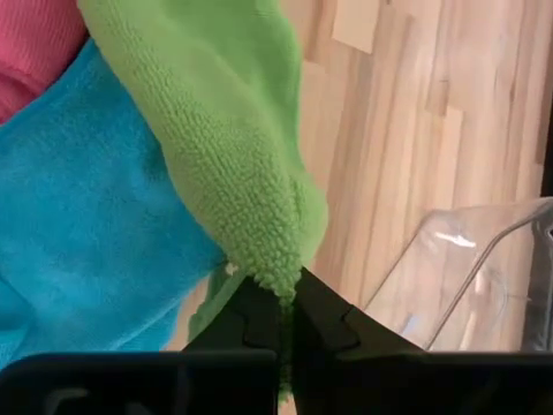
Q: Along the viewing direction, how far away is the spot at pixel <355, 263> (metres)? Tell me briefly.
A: The spot at pixel <355, 263> lies at roughly 0.332 meters from the camera.
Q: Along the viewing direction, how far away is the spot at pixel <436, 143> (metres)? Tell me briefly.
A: The spot at pixel <436, 143> lies at roughly 0.372 meters from the camera.
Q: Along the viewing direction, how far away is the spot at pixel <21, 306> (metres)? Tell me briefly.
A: The spot at pixel <21, 306> lies at roughly 0.200 meters from the camera.
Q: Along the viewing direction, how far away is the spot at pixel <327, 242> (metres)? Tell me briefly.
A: The spot at pixel <327, 242> lies at roughly 0.319 meters from the camera.
